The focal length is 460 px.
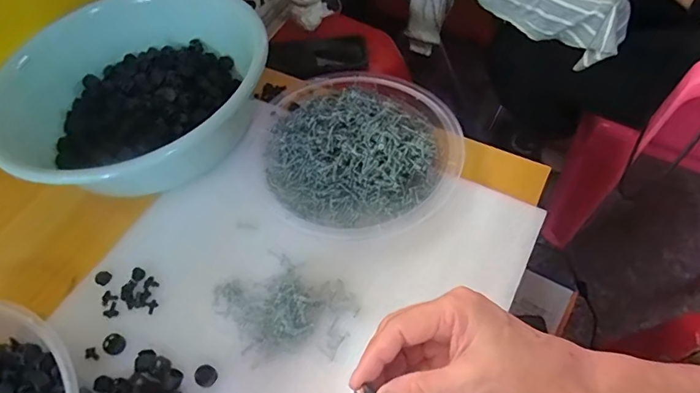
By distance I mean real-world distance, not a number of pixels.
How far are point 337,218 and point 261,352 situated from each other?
151mm

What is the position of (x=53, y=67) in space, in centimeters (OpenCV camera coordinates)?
(-36.7, -15.9, 56.8)

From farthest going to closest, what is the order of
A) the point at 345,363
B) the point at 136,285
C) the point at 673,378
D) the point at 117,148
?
1. the point at 117,148
2. the point at 136,285
3. the point at 345,363
4. the point at 673,378

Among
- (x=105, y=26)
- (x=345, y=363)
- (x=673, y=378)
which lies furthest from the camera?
(x=105, y=26)

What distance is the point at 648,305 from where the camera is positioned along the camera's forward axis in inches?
35.65

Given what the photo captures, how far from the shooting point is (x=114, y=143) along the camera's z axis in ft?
1.747

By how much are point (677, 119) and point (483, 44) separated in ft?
1.544

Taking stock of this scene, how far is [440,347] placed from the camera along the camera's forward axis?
0.299m

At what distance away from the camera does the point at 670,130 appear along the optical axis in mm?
662

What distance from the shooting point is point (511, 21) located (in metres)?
0.641

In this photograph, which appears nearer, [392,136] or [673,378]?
[673,378]

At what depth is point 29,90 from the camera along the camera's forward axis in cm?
53.1

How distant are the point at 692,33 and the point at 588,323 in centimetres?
52.1

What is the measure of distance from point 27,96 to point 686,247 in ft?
3.845

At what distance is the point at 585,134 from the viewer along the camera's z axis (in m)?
0.797

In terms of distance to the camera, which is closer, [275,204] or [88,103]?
[275,204]

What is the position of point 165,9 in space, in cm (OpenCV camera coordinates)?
(-23.9, -24.3, 59.6)

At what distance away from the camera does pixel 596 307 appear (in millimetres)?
899

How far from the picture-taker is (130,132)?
1.757 ft

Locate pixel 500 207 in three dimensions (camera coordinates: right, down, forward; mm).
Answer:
(157, 11, 479)

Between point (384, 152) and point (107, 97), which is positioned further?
point (107, 97)

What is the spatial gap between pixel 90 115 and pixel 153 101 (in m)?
0.083

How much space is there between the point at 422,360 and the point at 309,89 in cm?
39.8
